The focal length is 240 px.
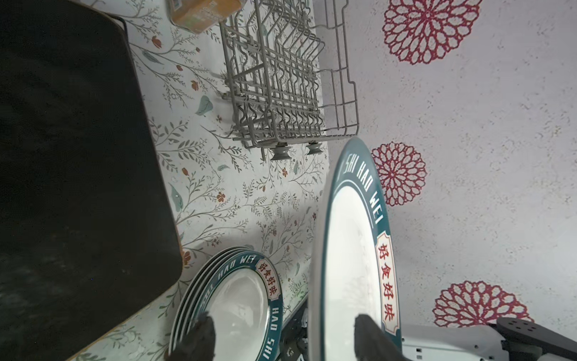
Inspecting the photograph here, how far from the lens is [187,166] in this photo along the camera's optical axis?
11.47 inches

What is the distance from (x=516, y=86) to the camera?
0.546 metres

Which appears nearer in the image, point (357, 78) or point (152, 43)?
point (152, 43)

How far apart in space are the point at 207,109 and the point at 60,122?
186 mm

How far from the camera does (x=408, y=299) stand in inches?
27.87

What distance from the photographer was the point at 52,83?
149 millimetres

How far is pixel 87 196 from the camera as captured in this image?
0.525 feet

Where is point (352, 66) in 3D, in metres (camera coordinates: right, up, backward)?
(0.186, 0.311, -0.712)

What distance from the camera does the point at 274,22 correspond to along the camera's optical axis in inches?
19.27

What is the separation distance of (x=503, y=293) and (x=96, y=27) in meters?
0.883

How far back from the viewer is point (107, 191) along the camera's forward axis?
0.170 m

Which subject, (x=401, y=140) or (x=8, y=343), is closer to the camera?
(x=8, y=343)

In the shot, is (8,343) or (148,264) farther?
(148,264)

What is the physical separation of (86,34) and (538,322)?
0.945 m

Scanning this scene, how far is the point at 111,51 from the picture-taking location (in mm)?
179

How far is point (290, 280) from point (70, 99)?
1.384 feet

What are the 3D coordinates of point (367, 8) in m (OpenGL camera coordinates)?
(0.218, 0.441, -0.677)

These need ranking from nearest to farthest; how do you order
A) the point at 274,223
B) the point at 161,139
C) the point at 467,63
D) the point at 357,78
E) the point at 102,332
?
the point at 102,332 < the point at 161,139 < the point at 274,223 < the point at 467,63 < the point at 357,78

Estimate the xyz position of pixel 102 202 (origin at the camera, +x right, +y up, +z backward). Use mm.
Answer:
(-130, -15, -167)

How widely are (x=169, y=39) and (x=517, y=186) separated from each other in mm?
750

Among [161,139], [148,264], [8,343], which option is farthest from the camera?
[161,139]

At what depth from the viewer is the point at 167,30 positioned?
0.285 m

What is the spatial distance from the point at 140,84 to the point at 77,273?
0.180m
